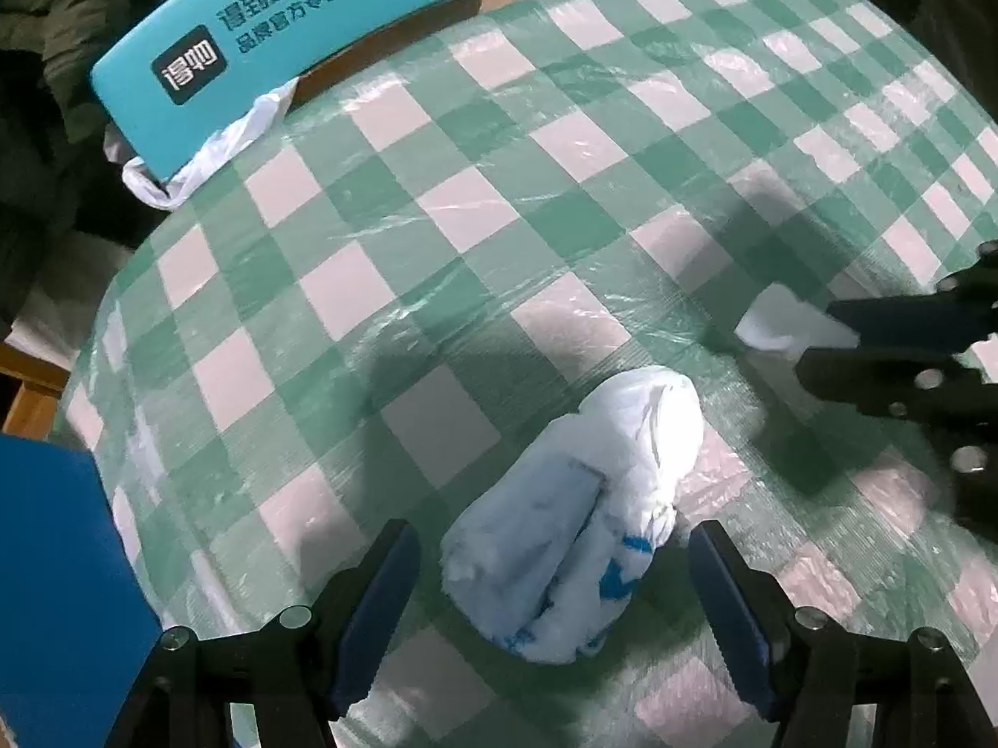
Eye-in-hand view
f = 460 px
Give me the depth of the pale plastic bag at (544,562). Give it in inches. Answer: 4.1in
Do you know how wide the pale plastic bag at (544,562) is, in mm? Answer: 44mm
